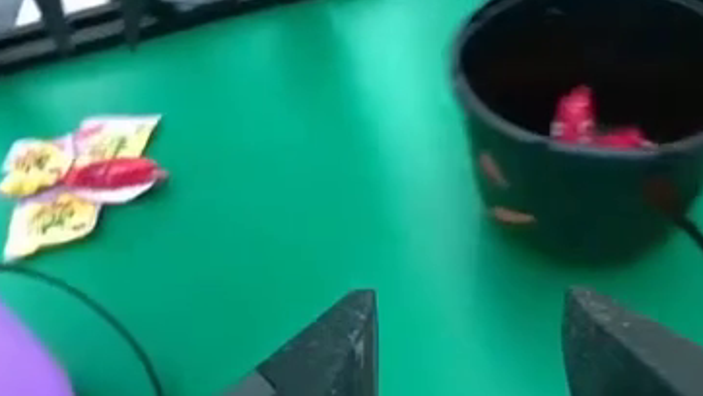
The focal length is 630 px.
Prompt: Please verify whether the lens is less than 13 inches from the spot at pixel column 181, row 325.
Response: no

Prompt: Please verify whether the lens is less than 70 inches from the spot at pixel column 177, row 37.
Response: yes

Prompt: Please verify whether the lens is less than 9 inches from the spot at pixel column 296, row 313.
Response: no

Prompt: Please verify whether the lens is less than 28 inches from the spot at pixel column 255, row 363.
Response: yes

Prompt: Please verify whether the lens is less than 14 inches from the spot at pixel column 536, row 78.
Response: no

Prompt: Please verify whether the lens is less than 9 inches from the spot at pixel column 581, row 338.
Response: yes

